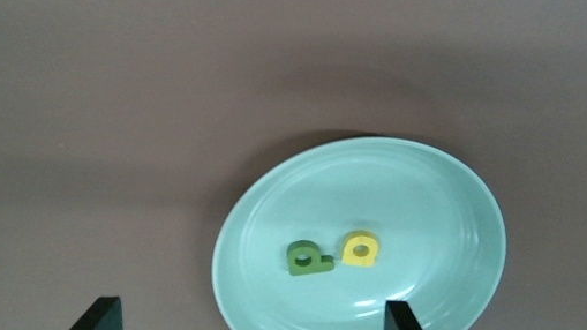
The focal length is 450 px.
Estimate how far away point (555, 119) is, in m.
0.294
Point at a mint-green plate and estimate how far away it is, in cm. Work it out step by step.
Position in the image: (403, 190)
Edge pixels: (222, 312), (494, 201)
Apparent size = √((494 − 222)² + (312 − 201)²) = 294 px
Physical size ≈ 19.5 cm
Depth = focal length × physical size / apparent size = 450 × 19.5 / 294 = 29.8 cm
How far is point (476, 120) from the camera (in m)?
0.291
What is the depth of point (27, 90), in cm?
26.5
